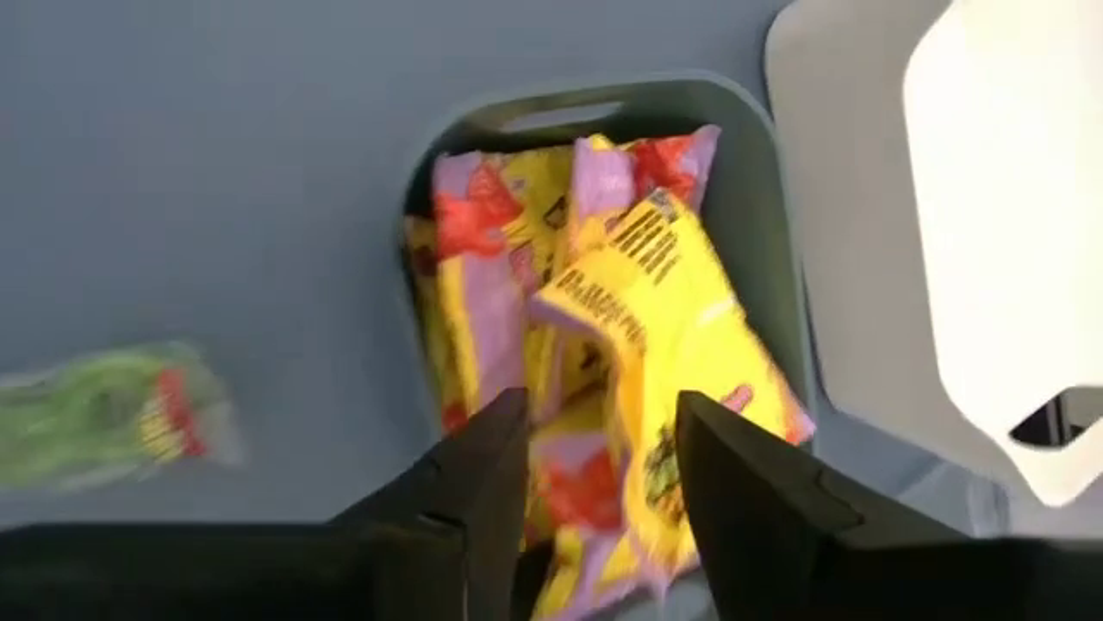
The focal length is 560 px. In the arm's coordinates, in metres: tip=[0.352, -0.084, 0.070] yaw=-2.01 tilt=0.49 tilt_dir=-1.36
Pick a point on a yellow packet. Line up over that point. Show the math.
Yellow packet: at (645, 294)
Where the gripper would land: (546, 378)
Error right in the image: about 0.019 m
Error up in the image: about 0.022 m
Image right, in the arm's axes = (cos(yaw), sin(yaw)) = (cos(-2.01), sin(-2.01)) = (-0.425, -0.905)
Image up, in the arm's axes = (-sin(yaw), cos(yaw)) = (0.905, -0.425)
Move = error right * image right + error up * image up = 0.019 * (-0.425, -0.905) + 0.022 * (0.905, -0.425) = (0.012, -0.027) m
New position = tip + move = (0.352, -0.084) + (0.012, -0.027) = (0.364, -0.111) m
Distance to move = sqrt(0.012^2 + (-0.027)^2) = 0.030 m
Lined up to begin with (within 0.02 m)? 0.030 >= 0.02, so no
